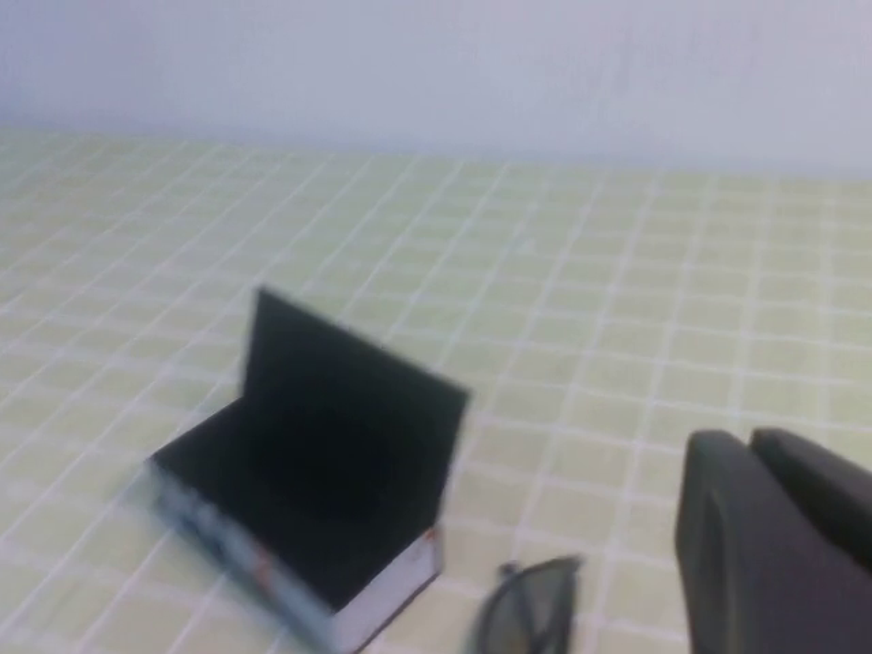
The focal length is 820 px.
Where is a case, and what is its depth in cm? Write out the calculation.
Position in the image: (320, 470)
Edges: (246, 591), (397, 357)
Size in pixels = √((397 - 246)² + (591 - 357)²) = 278 px
True size ≈ 14.9 cm
Distance = focal length × true size / size in pixels = 820 × 14.9 / 278 = 43.9 cm
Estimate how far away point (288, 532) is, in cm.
42.0
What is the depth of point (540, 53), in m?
0.774
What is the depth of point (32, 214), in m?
0.877
